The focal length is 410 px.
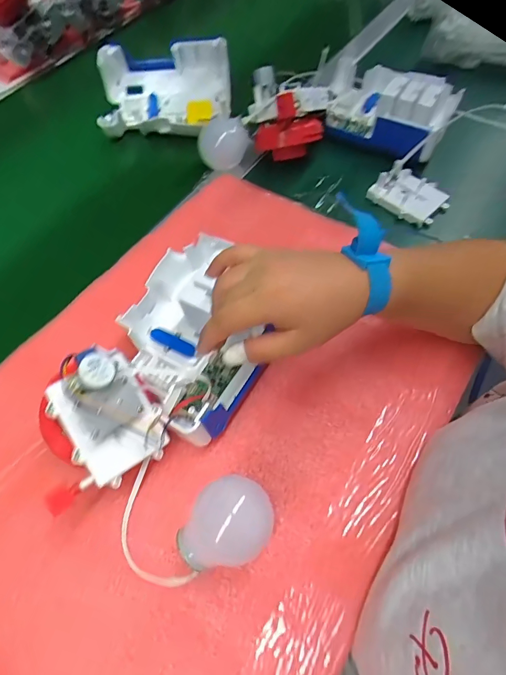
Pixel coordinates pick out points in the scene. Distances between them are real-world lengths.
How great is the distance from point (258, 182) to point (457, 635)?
1.612ft

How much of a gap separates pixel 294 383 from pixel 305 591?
0.538 feet

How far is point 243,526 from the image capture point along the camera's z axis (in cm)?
28.3

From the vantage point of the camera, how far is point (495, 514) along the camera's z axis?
0.228 meters

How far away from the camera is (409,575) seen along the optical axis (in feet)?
0.825

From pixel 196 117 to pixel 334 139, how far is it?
0.214m

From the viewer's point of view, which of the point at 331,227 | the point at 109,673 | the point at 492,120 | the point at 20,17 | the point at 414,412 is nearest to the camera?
the point at 109,673

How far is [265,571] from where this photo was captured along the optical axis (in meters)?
0.309

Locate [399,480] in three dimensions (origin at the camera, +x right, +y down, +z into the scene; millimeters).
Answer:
(121, 118, 337)

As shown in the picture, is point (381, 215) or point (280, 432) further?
point (381, 215)

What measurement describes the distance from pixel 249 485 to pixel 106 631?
145 millimetres

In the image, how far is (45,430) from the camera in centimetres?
31.6

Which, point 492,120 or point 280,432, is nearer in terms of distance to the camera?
point 280,432

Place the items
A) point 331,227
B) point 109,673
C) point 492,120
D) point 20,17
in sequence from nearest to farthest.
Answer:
point 109,673
point 331,227
point 492,120
point 20,17

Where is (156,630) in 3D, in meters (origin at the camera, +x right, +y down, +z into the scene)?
(-0.069, 0.211, 0.293)

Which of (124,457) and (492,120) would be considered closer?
(124,457)

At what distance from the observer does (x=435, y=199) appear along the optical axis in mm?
486

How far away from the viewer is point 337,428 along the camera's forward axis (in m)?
0.363

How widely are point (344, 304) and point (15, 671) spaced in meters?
0.341

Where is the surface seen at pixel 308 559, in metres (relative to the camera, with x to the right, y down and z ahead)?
(0.042, 0.170, 0.312)

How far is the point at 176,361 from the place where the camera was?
1.266 ft

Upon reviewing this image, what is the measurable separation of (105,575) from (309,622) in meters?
0.155

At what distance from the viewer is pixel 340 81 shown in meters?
0.638
